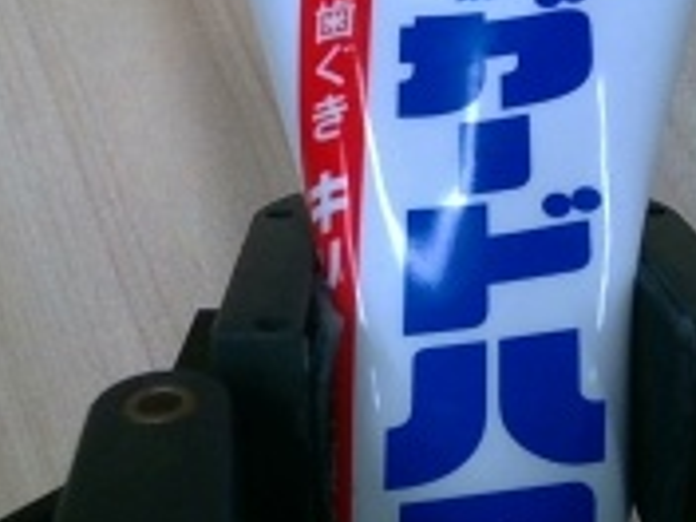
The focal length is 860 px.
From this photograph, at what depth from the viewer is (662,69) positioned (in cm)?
7.8

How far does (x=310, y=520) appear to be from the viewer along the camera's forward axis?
7.9cm

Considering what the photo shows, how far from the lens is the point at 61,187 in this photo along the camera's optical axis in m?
0.132

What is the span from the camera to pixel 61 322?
12.9 cm

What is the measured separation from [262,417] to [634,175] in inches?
1.60

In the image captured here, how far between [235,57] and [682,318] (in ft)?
0.272

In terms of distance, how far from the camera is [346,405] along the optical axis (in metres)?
0.083

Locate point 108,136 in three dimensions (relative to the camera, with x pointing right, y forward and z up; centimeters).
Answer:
(-3.6, 13.2, 1.9)

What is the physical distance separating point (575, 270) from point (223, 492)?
3.9 cm

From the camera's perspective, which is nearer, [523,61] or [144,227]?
[523,61]

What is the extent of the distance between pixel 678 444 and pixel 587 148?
0.028m

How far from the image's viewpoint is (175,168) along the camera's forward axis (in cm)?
13.0

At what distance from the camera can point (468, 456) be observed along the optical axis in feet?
0.267

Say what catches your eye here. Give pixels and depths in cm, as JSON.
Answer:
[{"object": "white toothpaste tube", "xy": [496, 215], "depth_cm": 7.9}]

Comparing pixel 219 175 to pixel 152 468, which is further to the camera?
pixel 219 175

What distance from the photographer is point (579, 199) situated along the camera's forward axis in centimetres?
7.9

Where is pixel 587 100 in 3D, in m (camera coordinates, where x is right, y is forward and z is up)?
(0.022, 0.078, 0.015)
